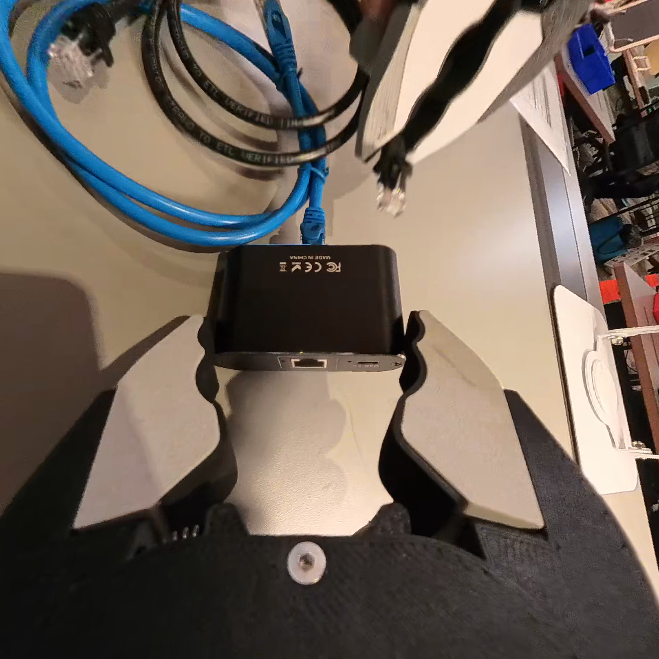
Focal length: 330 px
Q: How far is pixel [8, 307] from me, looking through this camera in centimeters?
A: ~10.4 centimetres
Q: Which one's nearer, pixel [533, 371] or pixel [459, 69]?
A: pixel [459, 69]
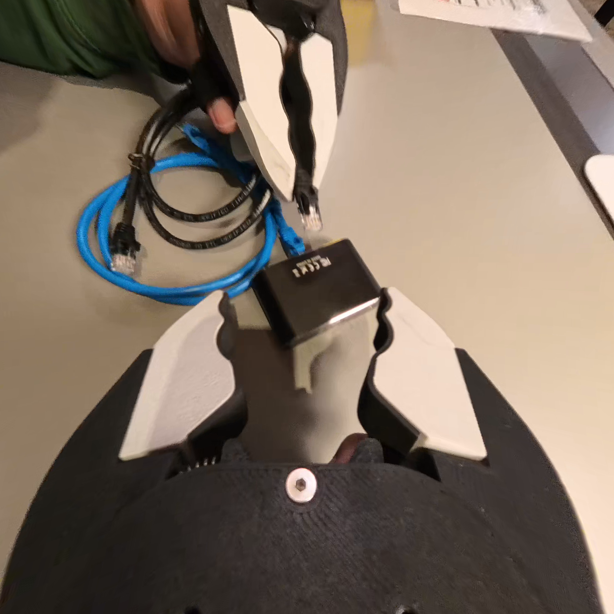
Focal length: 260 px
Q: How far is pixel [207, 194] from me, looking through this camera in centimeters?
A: ~20.8 centimetres
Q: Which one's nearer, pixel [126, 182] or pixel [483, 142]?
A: pixel [126, 182]
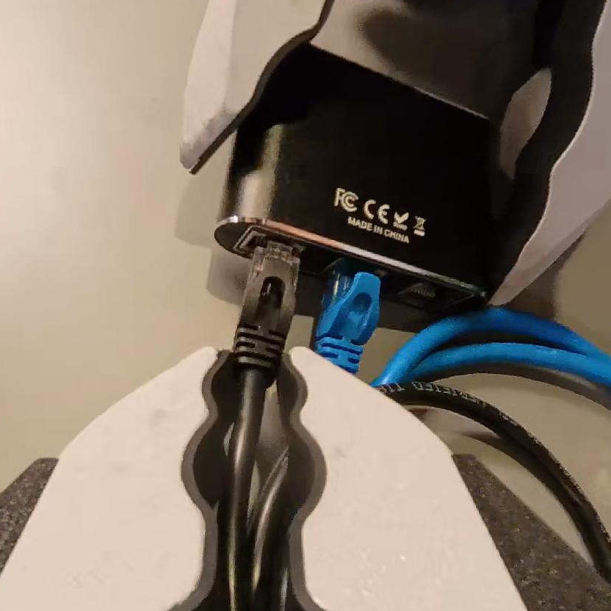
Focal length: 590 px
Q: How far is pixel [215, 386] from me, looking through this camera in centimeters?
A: ~11.2 centimetres
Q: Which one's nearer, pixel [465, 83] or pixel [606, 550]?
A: pixel [606, 550]
